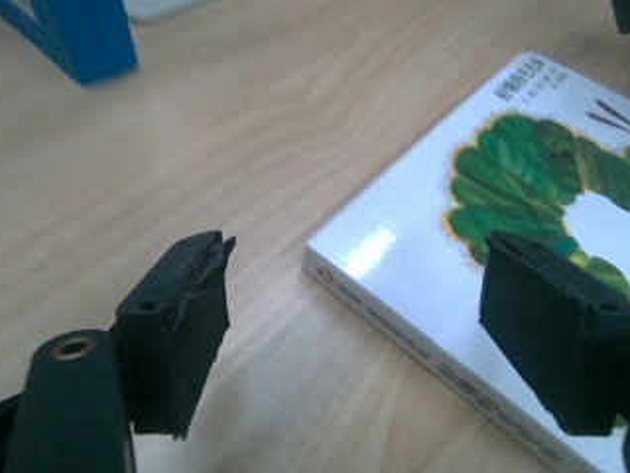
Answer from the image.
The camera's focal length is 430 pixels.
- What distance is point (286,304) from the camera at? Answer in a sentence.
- The depth of point (286,304) is 14.0 cm.
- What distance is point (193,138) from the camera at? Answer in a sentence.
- The depth of point (193,138) is 17.6 cm.
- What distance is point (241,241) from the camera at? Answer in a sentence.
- The depth of point (241,241) is 15.1 cm.
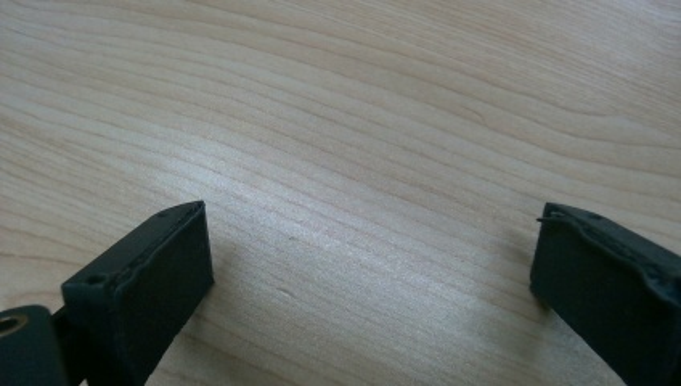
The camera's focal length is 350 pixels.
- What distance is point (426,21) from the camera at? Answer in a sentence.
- The depth of point (426,21) is 13.4 cm.
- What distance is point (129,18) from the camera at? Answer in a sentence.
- The depth of point (129,18) is 13.6 cm.
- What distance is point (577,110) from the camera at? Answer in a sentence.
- The depth of point (577,110) is 11.8 cm.
